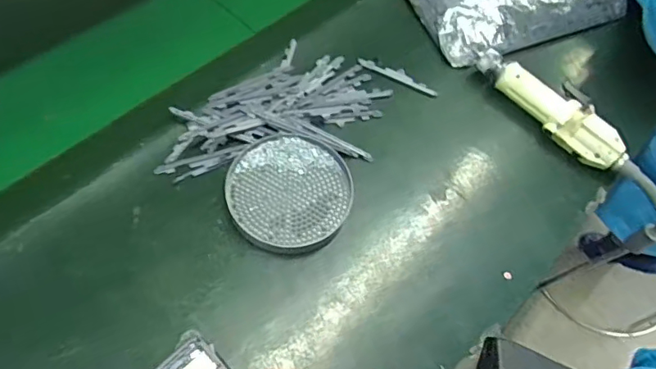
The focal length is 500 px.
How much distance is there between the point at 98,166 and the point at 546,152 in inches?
17.36

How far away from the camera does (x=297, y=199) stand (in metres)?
0.464

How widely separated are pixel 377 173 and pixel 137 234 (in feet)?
0.753

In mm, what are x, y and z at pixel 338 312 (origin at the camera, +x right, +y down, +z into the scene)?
(9, 106, 426)

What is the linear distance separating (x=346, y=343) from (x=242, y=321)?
0.087m

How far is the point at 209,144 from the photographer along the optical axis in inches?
18.96

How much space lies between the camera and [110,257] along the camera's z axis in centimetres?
43.0

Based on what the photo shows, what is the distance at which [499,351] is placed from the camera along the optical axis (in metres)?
0.336

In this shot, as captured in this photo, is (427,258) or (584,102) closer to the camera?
(427,258)

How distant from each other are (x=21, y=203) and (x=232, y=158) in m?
0.186

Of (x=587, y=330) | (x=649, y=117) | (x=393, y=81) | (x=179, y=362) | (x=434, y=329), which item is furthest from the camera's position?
(x=587, y=330)

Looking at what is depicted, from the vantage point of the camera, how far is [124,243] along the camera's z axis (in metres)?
0.436

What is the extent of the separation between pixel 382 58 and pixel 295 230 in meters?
0.229

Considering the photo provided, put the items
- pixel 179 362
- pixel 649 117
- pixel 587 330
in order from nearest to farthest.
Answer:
1. pixel 179 362
2. pixel 649 117
3. pixel 587 330

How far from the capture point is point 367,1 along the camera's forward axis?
59.4 cm

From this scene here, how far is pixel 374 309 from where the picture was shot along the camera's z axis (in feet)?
1.410

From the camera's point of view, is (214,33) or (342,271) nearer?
(342,271)

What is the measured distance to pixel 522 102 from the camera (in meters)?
0.527

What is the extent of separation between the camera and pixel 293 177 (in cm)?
47.2

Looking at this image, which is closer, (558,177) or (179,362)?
(179,362)

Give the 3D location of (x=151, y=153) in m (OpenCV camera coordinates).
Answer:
(-0.167, -0.030, 0.470)

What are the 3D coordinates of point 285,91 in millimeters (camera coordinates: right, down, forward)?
(-44, -97, 511)

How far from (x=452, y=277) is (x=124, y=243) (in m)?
0.291
